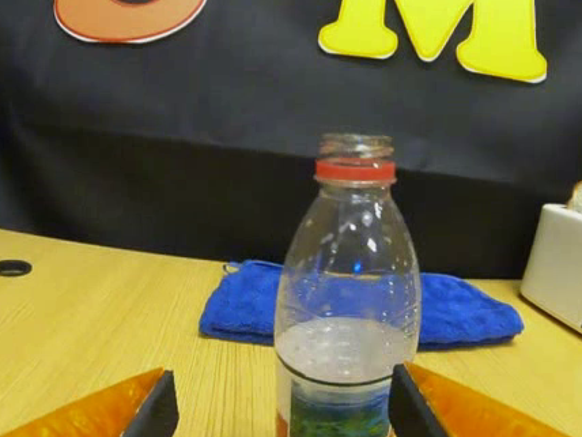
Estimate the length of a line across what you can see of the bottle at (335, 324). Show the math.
Real span ≈ 5.7 cm
Opposite edges: (273, 324), (419, 325)
Span in pixels = sqrt((419 - 273)^2 + (325 - 324)^2) = 146 px
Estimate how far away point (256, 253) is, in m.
0.585
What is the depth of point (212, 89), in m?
0.545
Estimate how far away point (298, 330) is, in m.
0.156
